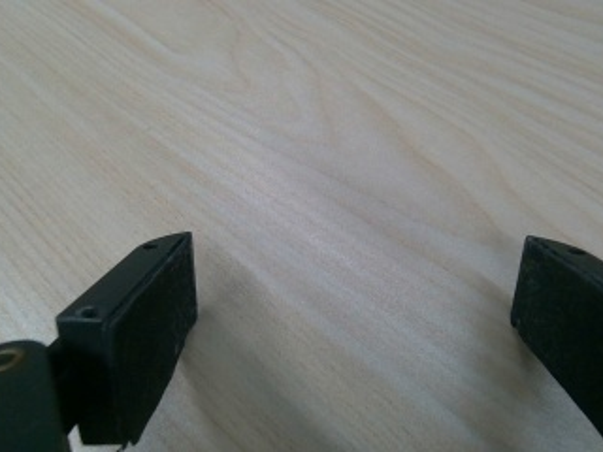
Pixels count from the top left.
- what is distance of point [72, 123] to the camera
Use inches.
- Roughly 5.4in from the viewpoint.
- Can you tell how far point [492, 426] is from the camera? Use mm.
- Somewhere near 90mm.
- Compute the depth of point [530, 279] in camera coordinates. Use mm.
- Roughly 82mm.
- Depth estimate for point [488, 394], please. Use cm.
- About 9.3cm from the camera.
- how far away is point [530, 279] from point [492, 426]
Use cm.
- About 3.5cm.
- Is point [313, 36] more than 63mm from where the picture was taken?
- yes
